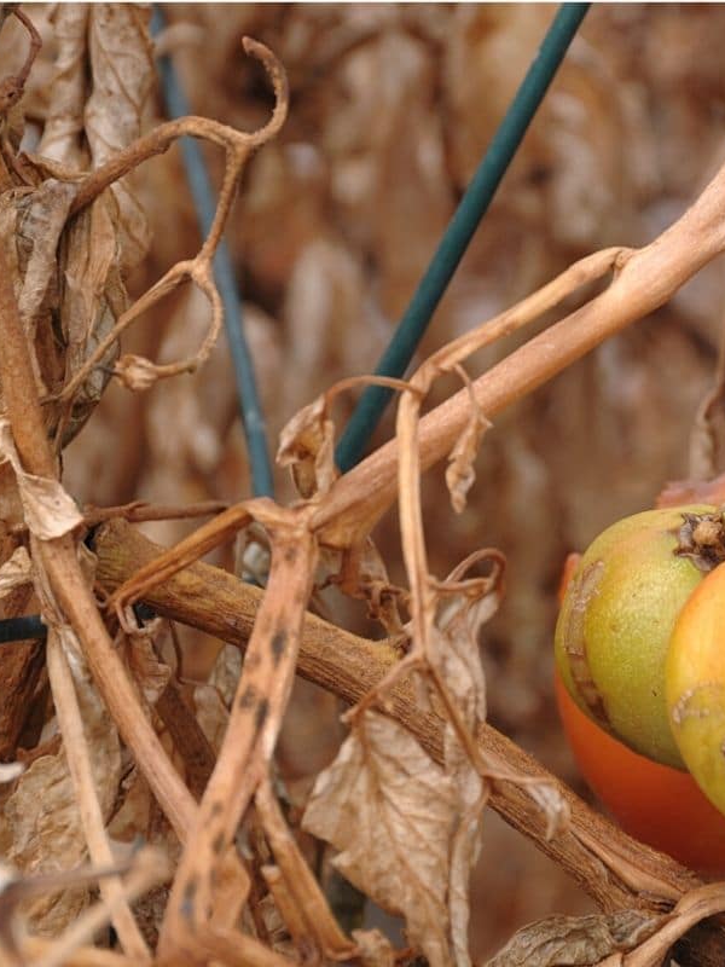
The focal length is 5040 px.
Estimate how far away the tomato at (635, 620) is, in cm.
91.4
